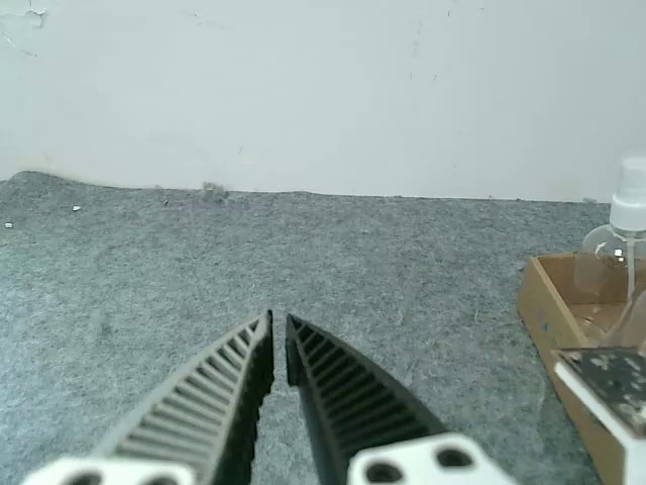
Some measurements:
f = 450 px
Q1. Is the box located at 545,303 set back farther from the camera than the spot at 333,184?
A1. no

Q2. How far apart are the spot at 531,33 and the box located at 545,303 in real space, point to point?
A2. 0.238 meters

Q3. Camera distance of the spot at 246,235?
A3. 0.453 meters

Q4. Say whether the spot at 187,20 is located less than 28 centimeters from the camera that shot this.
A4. no

